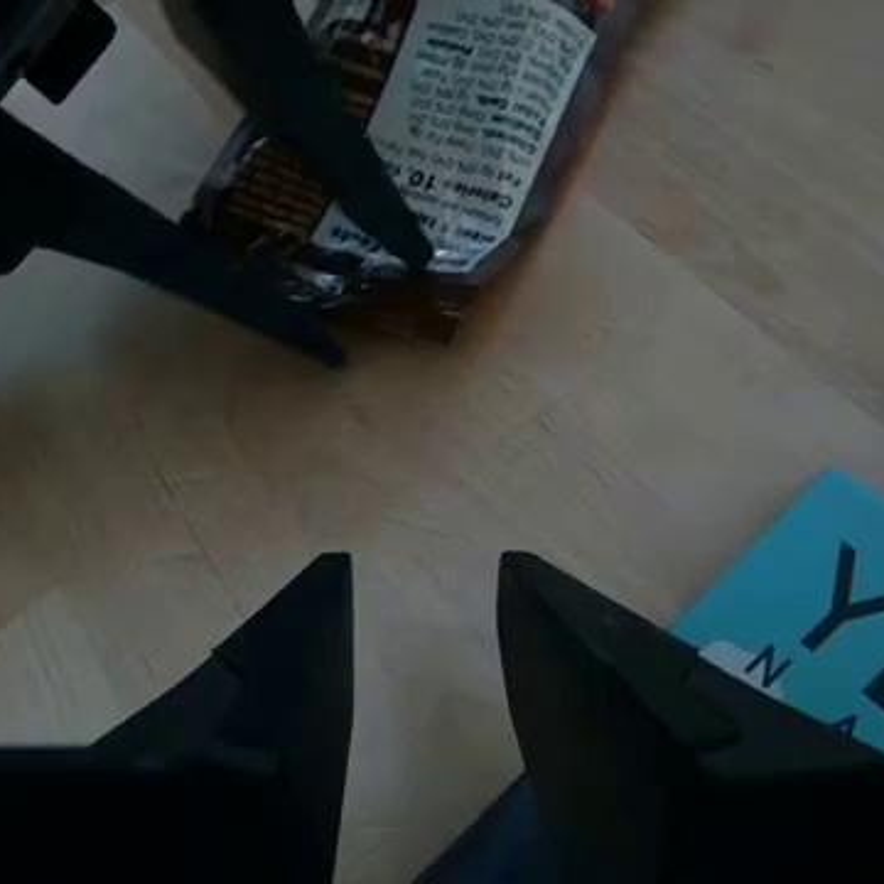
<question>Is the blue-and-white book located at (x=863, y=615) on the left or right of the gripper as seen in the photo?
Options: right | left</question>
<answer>right</answer>
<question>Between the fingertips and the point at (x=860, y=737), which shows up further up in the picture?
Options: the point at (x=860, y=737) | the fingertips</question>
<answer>the fingertips</answer>
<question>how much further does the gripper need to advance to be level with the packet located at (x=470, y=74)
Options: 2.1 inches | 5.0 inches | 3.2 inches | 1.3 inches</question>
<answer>3.2 inches</answer>
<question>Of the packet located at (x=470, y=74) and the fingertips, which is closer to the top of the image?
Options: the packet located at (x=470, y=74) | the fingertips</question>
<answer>the packet located at (x=470, y=74)</answer>
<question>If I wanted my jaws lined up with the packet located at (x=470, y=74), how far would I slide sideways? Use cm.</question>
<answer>Right by 1.4 centimeters</answer>
